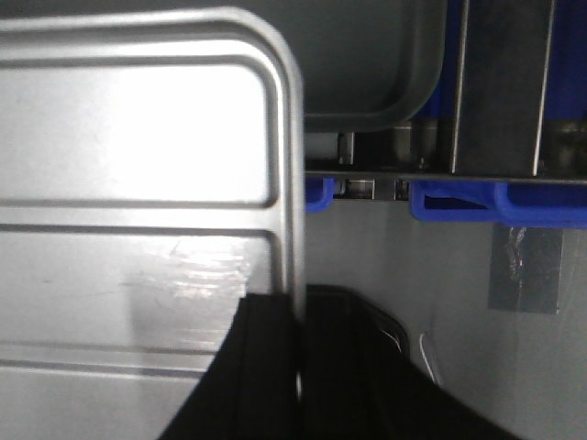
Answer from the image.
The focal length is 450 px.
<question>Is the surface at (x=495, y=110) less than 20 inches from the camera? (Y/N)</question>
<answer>Y</answer>
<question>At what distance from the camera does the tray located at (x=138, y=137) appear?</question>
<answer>5.2 inches</answer>
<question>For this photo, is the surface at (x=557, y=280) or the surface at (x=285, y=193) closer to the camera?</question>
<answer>the surface at (x=285, y=193)</answer>
